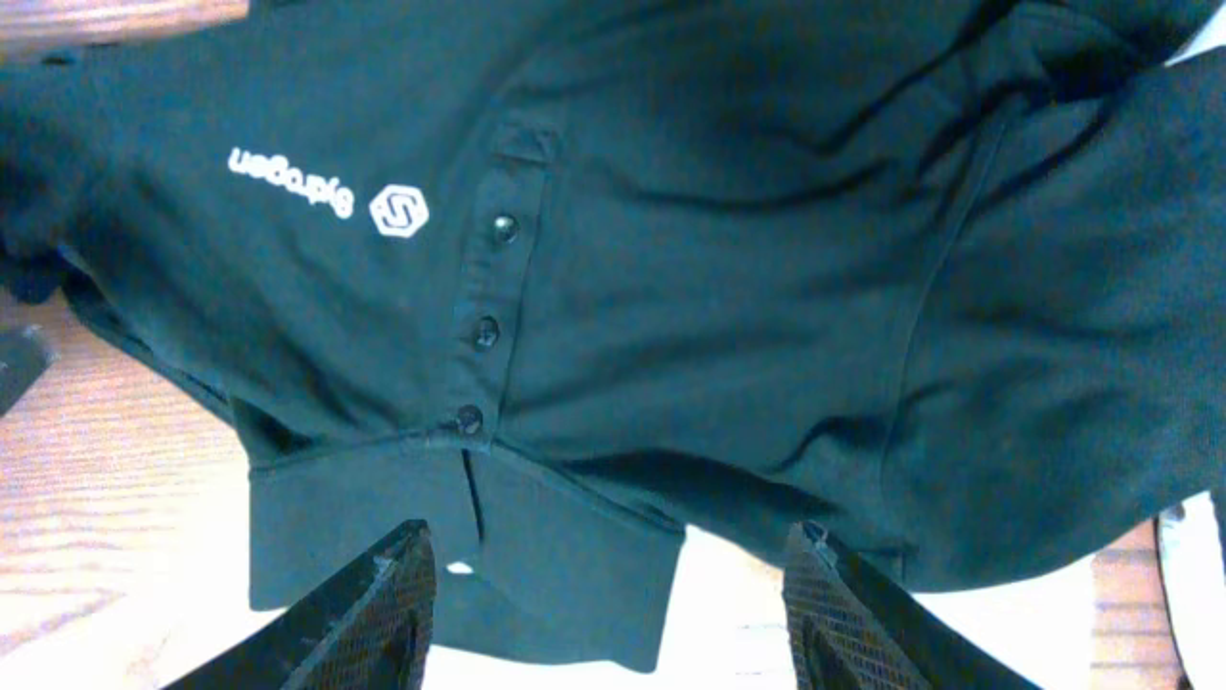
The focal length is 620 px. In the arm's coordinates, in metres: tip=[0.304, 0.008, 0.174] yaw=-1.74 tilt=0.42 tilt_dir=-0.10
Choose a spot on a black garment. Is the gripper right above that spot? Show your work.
Black garment: at (790, 276)
Going straight down, the gripper lands at: (622, 418)
Error right in the image ≈ 0.072 m
Error up in the image ≈ 0.061 m
Image right, in the arm's axes = (cos(yaw), sin(yaw)) = (cos(-1.74), sin(-1.74)) = (-0.168, -0.986)
Image up, in the arm's axes = (-sin(yaw), cos(yaw)) = (0.986, -0.168)
Move = error right × image right + error up × image up = 0.072 × (-0.168, -0.986) + 0.061 × (0.986, -0.168) = (0.048, -0.081) m
Target = tip + move = (0.304, 0.008) + (0.048, -0.081) = (0.352, -0.073) m
Length of the move = √(0.048² + (-0.081)²) = 0.094 m
Lined up (within 0.02 m)? 0.094 ≥ 0.02, so no
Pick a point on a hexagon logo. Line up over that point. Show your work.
Hexagon logo: at (397, 207)
Going straight down, the gripper lands at: (622, 418)
Error right in the image ≈ -0.101 m
Error up in the image ≈ 0.093 m
Image right, in the arm's axes = (cos(yaw), sin(yaw)) = (cos(-1.74), sin(-1.74)) = (-0.168, -0.986)
Image up, in the arm's axes = (-sin(yaw), cos(yaw)) = (0.986, -0.168)
Move = error right × image right + error up × image up = -0.101 × (-0.168, -0.986) + 0.093 × (0.986, -0.168) = (0.109, 0.084) m
Target = tip + move = (0.304, 0.008) + (0.109, 0.084) = (0.413, 0.092) m
Length of the move = √(0.109² + 0.084²) = 0.138 m
Lined up already (within 0.02 m)? 0.138 ≥ 0.02, so no
